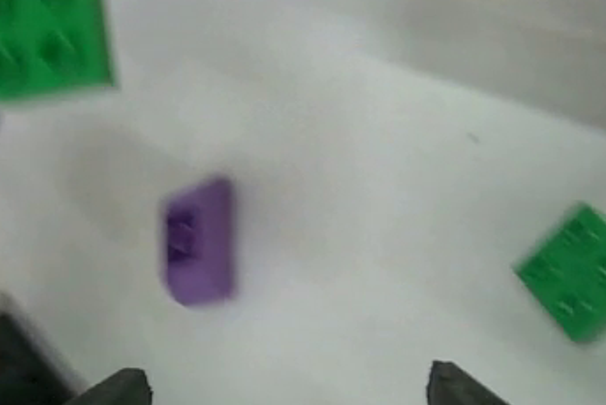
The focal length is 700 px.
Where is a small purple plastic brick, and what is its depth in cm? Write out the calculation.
Pixel: (200, 239)
Edge pixels: (198, 184), (198, 305)
Size in pixels = 305 − 184 = 121 px
True size ≈ 5.9 cm
Depth = focal length × true size ÷ size in pixels = 700 × 5.9 ÷ 121 = 34.1 cm
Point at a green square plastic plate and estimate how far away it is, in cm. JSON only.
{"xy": [589, 271], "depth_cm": 21.0}
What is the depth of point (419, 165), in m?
0.28
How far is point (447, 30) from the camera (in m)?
0.28
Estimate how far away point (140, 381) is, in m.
0.15
